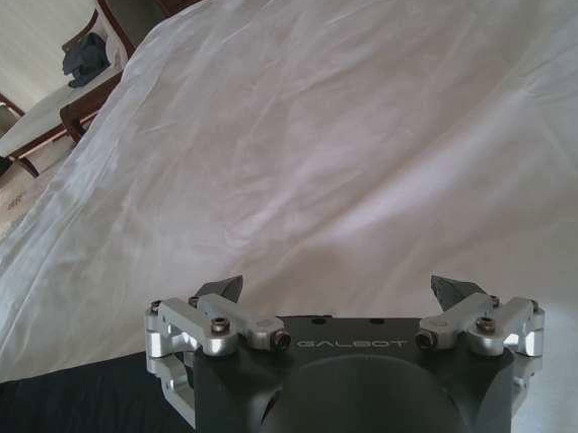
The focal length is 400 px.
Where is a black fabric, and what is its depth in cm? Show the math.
Position in the image: (85, 60)
Endpoints: (69, 73), (104, 44)
Apparent size = sqrt((104 - 69)^2 + (73 - 44)^2) = 45 px
Actual size ≈ 35.7 cm
Depth = focal length * actual size / apparent size = 400 * 35.7 / 45 = 317.3 cm
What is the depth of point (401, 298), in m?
0.268
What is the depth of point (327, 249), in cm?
34.0
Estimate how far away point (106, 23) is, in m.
2.568
